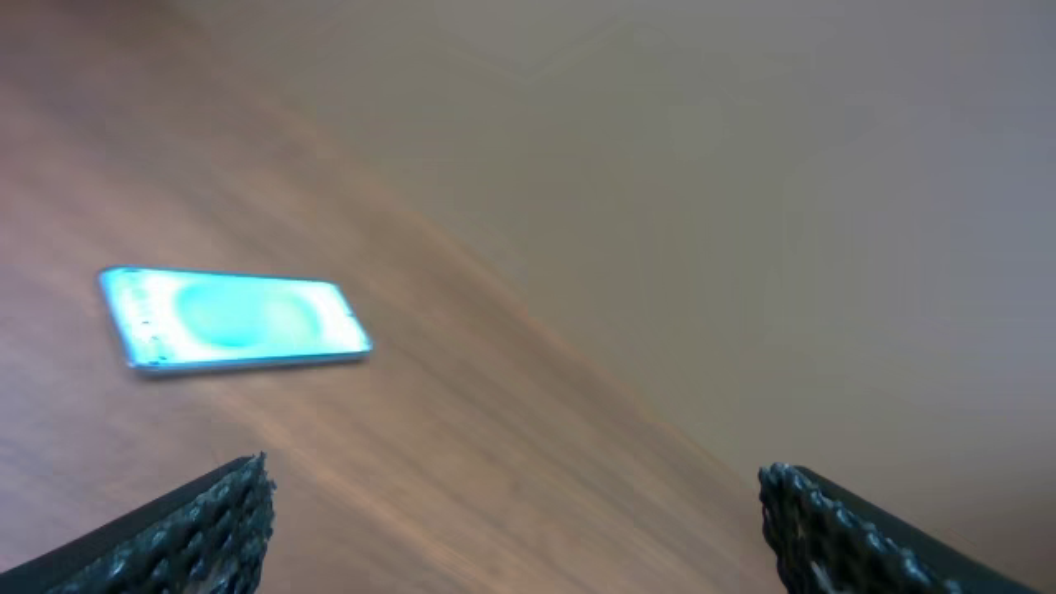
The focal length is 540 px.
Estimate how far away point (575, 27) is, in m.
0.527
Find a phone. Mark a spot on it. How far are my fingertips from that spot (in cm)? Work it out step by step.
Where the fingertips would meet: at (524, 488), depth ≈ 9.5 cm
Phone: at (200, 320), depth ≈ 29.2 cm
Forward = object depth - fingertip depth = 29.2 - 9.5 = 19.7 cm
Right of the fingertips ≈ -18.0 cm
Down from the fingertips ≈ -2.2 cm
Straight-line distance = sqrt(forward^2 + right^2 + down^2) = sqrt(19.7^2 + (-18.0)^2 + (-2.2)^2) = 26.8 cm
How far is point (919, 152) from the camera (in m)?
0.539
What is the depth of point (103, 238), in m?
0.297
